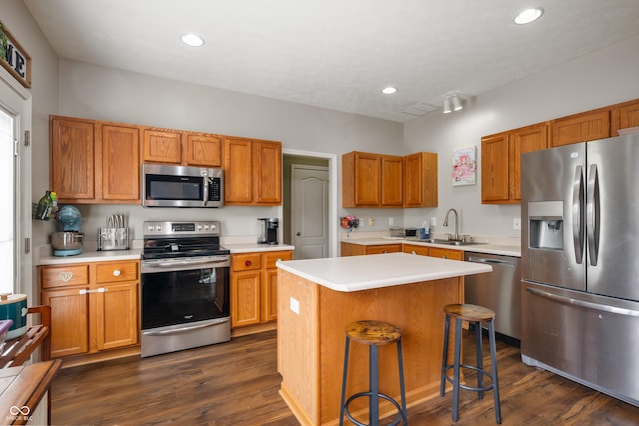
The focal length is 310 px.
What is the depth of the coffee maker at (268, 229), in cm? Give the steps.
Edges: (268, 217), (268, 244)
Physical size ≈ 32.4 cm
Size in the image = 244 - 217 = 27 px
Depth = focal length × physical size / size in the image = 310 × 32.4 / 27 = 372.0 cm
